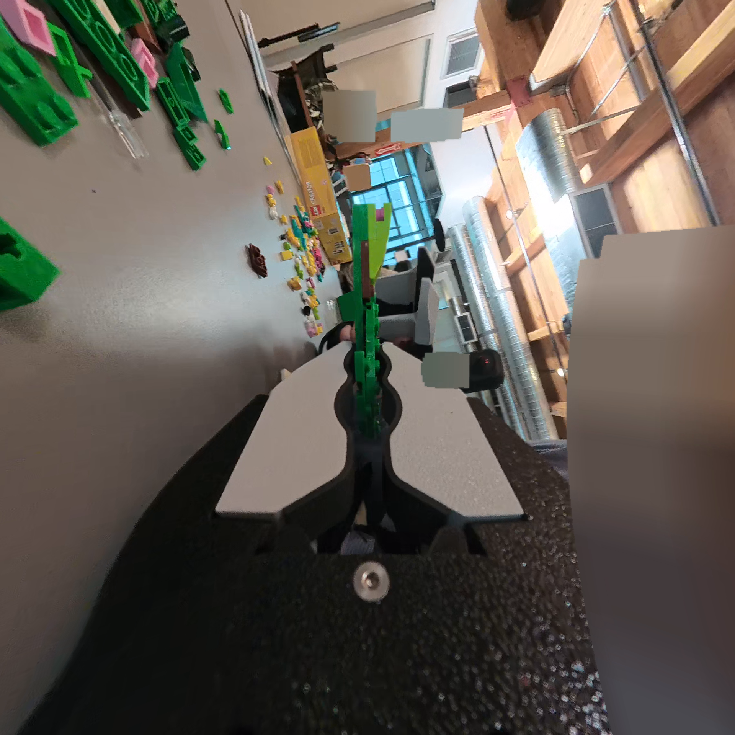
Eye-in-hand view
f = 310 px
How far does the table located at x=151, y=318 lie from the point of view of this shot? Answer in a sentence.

The table located at x=151, y=318 appears at a camera distance of 3.7 in.

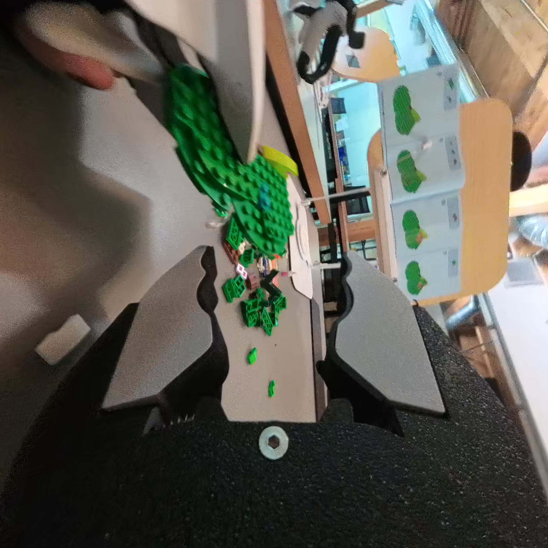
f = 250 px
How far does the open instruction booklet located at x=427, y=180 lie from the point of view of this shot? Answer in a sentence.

The open instruction booklet located at x=427, y=180 appears at a camera distance of 16.5 in.

